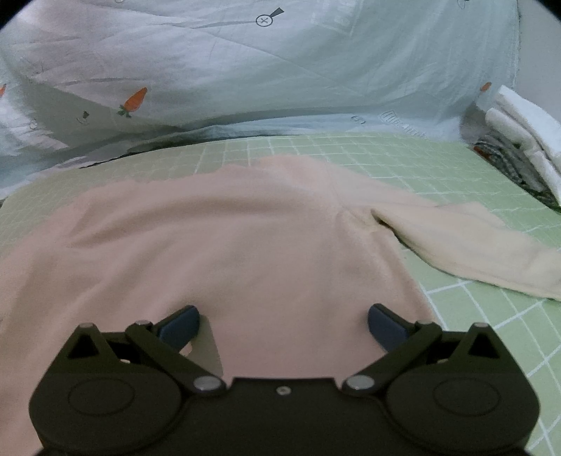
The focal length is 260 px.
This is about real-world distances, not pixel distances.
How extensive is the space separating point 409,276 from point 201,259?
13.5 cm

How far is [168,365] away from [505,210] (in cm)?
38.9

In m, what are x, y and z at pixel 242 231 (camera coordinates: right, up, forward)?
(-0.031, 0.008, 0.184)

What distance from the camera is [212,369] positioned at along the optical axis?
0.401 ft

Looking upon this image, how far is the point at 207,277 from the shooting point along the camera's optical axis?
0.507ft

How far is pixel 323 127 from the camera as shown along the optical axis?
484 mm

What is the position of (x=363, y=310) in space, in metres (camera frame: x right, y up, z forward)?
(0.046, -0.040, 0.146)

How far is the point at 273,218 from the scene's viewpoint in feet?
0.64

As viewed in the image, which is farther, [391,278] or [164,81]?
[164,81]

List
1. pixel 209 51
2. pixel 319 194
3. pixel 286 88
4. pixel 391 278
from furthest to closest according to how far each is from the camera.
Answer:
pixel 286 88 > pixel 209 51 > pixel 319 194 > pixel 391 278

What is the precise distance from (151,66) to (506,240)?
0.58 metres

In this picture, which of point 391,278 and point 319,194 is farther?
point 319,194

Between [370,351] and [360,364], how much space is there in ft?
0.03

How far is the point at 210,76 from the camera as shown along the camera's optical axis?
1.200ft

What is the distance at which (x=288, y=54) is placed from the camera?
363mm

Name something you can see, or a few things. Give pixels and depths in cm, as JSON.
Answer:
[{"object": "green grid mat", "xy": [466, 312], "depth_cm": 14.8}, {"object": "pink sweater", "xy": [217, 246], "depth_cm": 17.3}]

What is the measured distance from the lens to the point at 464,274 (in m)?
0.18

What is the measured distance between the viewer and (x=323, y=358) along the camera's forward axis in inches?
5.17
